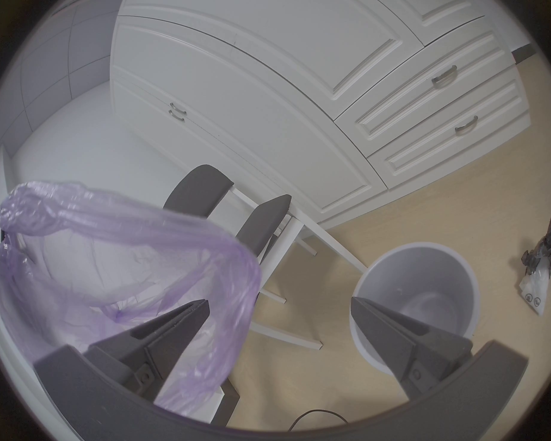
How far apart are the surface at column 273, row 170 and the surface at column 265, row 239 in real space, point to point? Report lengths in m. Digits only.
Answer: 0.451
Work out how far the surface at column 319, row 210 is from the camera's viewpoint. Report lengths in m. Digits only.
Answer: 0.812
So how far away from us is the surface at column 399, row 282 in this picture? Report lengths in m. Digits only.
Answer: 0.286
